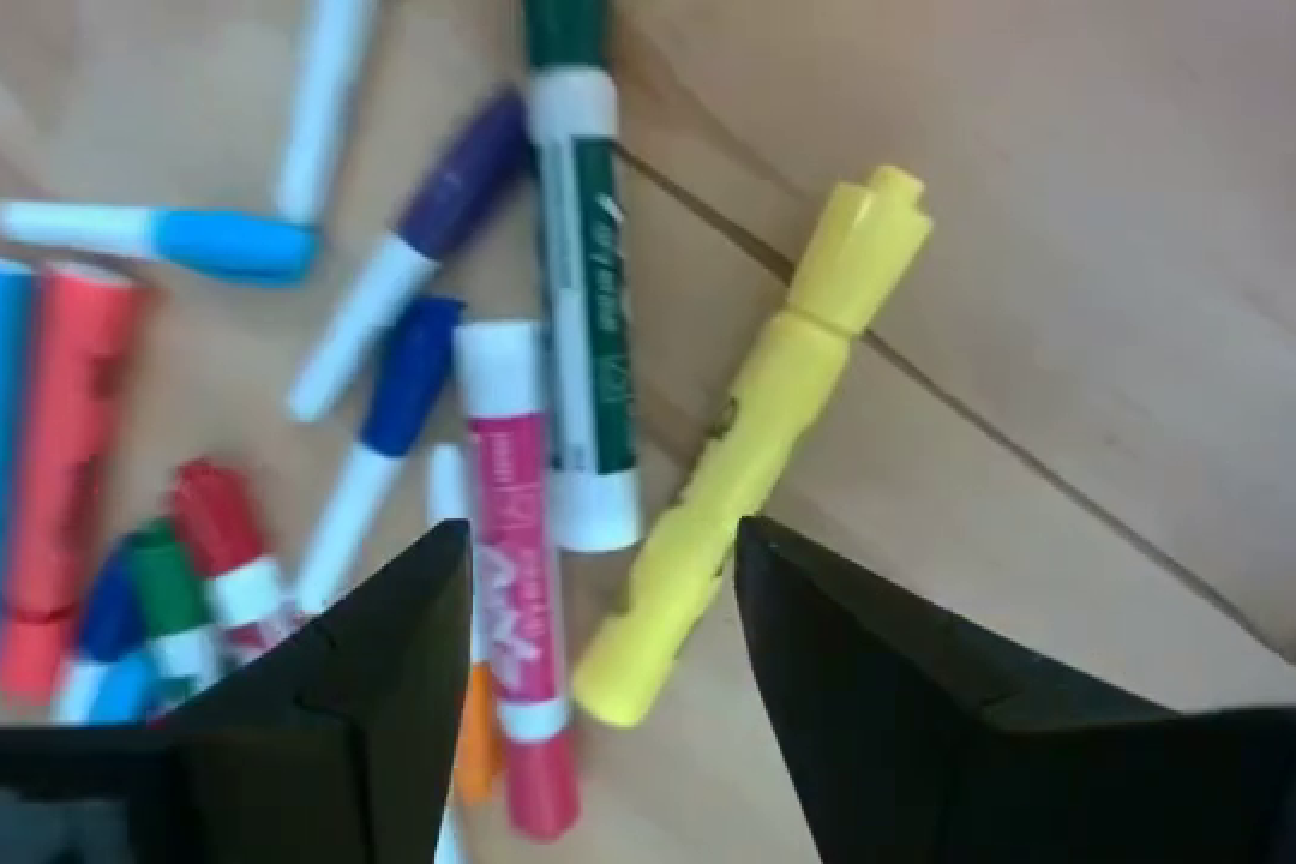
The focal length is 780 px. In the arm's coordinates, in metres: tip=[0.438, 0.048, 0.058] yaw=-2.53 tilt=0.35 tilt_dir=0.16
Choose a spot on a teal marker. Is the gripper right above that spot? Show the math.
Teal marker: at (574, 97)
Going straight down, the gripper lands at: (684, 456)
Offset right in the picture ≈ -0.021 m
Offset up in the picture ≈ 0.071 m
Picture right, in the arm's axes = (cos(yaw), sin(yaw)) = (cos(-2.53), sin(-2.53)) = (-0.819, -0.574)
Picture up, in the arm's axes = (-sin(yaw), cos(yaw)) = (0.574, -0.819)
Move = offset right · picture right + offset up · picture up = -0.021 · (-0.819, -0.574) + 0.071 · (0.574, -0.819) = (0.058, -0.046) m
Target = tip + move = (0.438, 0.048) + (0.058, -0.046) = (0.496, 0.002) m
Length of the move = √(0.058² + (-0.046)²) = 0.074 m
Lined up (within 0.02 m)? 0.074 ≥ 0.02, so no
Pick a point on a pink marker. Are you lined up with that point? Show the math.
Pink marker: at (498, 346)
Going straight down, the gripper lands at: (684, 456)
Offset right in the picture ≈ -0.036 m
Offset up in the picture ≈ 0.024 m
Picture right, in the arm's axes = (cos(yaw), sin(yaw)) = (cos(-2.53), sin(-2.53)) = (-0.819, -0.574)
Picture up, in the arm's axes = (-sin(yaw), cos(yaw)) = (0.574, -0.819)
Move = offset right · picture right + offset up · picture up = -0.036 · (-0.819, -0.574) + 0.024 · (0.574, -0.819) = (0.043, 0.001) m
Target = tip + move = (0.438, 0.048) + (0.043, 0.001) = (0.481, 0.049) m
Length of the move = √(0.043² + 0.001²) = 0.043 m
Lined up (within 0.02 m)? 0.043 ≥ 0.02, so no
